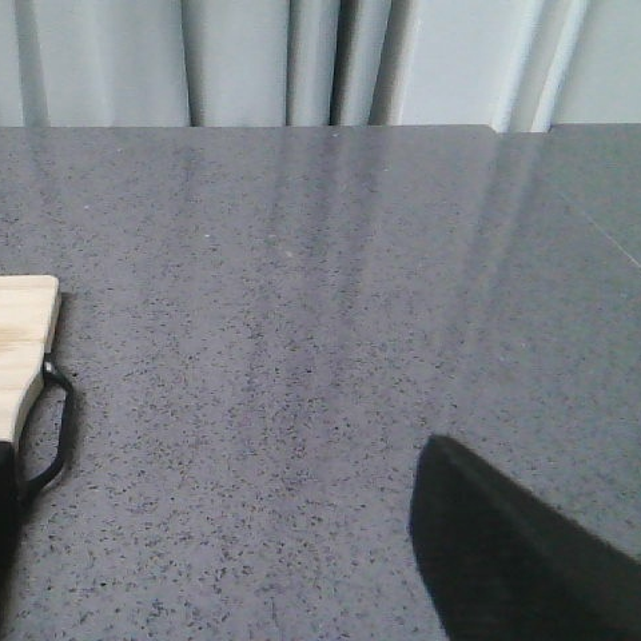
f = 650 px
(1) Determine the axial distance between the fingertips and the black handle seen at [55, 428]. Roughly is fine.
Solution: 23 centimetres
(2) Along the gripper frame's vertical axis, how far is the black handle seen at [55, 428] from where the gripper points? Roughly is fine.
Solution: 12 centimetres down
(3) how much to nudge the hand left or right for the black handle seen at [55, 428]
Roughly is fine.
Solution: 9 centimetres to the left
